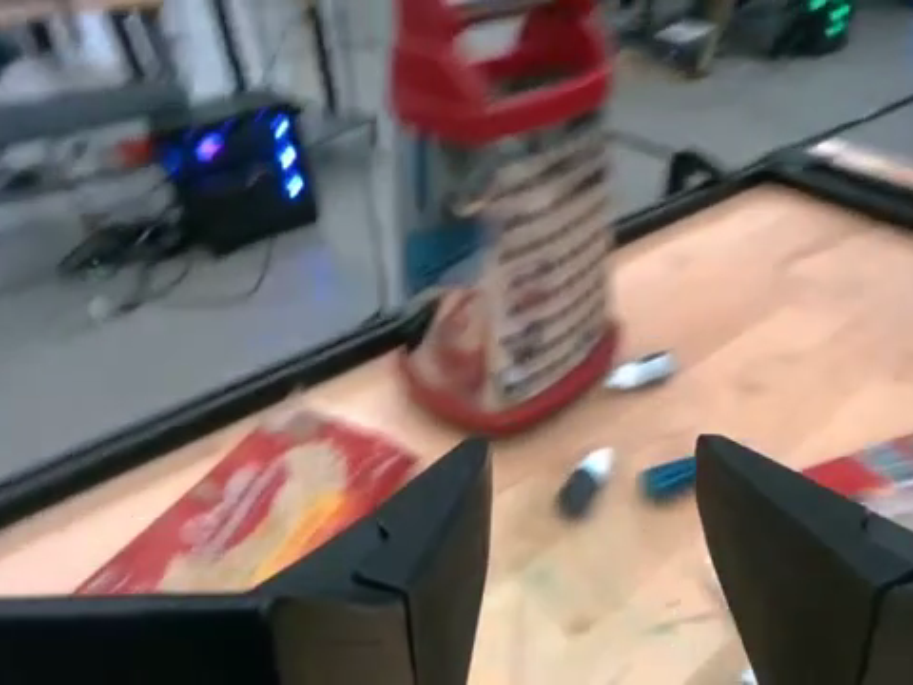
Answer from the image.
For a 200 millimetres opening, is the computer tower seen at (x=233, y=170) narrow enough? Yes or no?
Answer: No.
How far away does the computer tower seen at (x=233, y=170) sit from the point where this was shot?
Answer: 224.9 centimetres.
